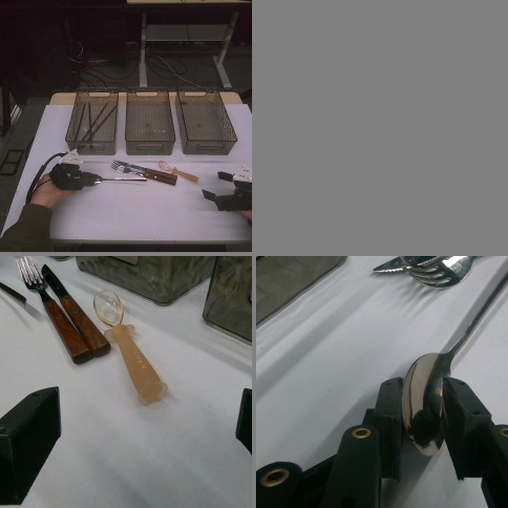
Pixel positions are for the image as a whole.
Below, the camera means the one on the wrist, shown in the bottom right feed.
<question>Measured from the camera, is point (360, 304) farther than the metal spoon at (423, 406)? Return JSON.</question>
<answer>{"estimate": true}</answer>
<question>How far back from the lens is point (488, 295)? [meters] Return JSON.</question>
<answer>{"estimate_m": 0.144}</answer>
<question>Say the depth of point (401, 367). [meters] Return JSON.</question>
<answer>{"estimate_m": 0.121}</answer>
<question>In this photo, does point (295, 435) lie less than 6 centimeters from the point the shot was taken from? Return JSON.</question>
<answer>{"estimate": false}</answer>
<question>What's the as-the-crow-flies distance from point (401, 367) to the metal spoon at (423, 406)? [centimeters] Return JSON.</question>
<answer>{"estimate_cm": 3.5}</answer>
